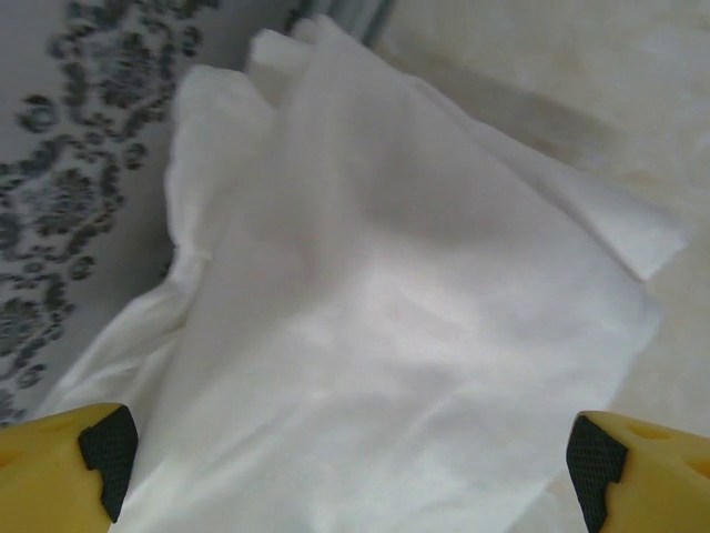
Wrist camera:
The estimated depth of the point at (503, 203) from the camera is 0.16 meters.
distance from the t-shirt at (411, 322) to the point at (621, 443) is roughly 0.09 meters
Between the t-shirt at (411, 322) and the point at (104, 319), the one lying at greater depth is the point at (104, 319).
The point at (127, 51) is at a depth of 0.17 meters.
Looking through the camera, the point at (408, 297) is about 0.16 meters away.
